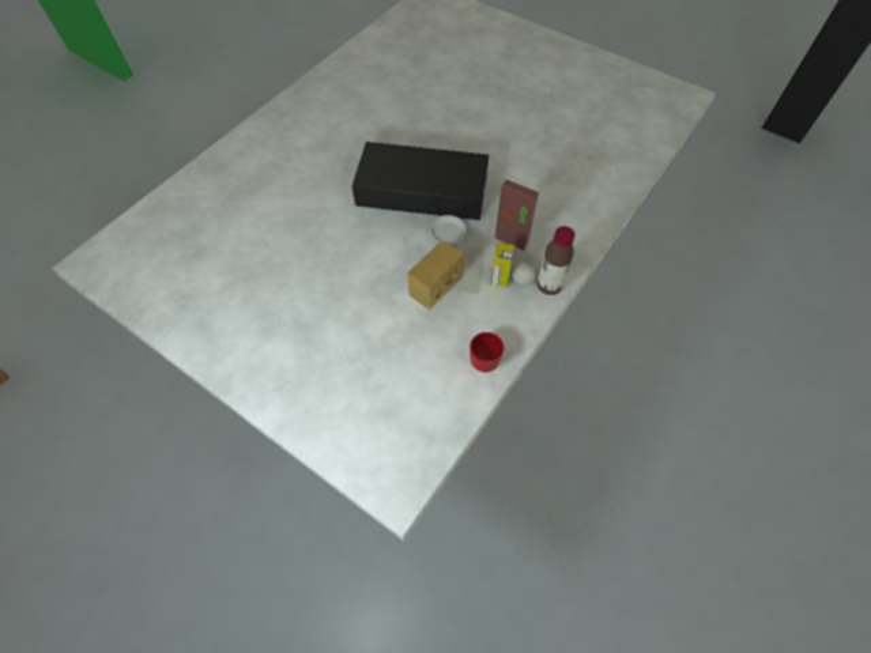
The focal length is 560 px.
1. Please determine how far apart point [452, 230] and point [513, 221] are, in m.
0.12 m
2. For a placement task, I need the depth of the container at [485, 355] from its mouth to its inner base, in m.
0.03 m
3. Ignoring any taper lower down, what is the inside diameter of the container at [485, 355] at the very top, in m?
0.05 m
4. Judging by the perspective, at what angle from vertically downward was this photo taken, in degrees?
31°
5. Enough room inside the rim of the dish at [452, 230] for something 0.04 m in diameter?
yes
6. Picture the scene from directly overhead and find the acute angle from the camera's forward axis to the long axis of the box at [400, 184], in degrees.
80°
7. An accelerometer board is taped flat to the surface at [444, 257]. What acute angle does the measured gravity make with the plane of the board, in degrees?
90°
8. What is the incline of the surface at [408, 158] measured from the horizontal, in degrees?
0°
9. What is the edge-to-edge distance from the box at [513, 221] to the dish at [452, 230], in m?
0.05 m
